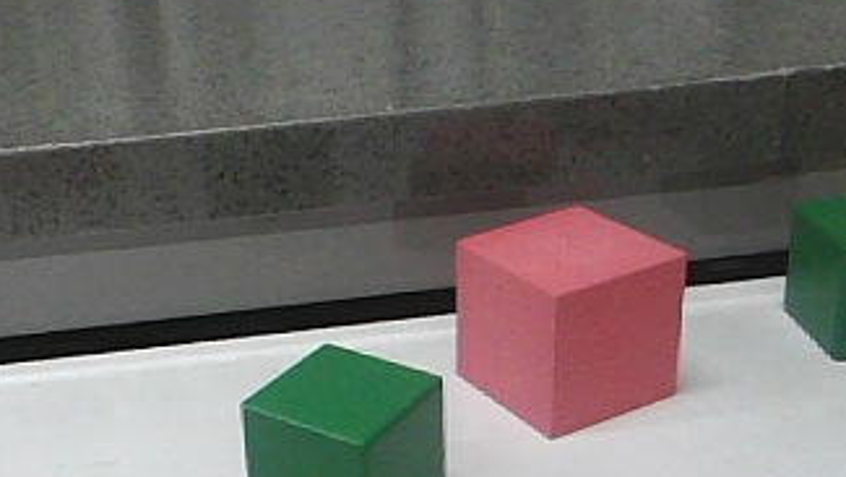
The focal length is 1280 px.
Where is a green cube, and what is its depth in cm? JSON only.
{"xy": [347, 423], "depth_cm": 39.8}
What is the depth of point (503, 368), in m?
0.481
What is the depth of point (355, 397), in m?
0.411
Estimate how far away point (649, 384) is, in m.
0.478
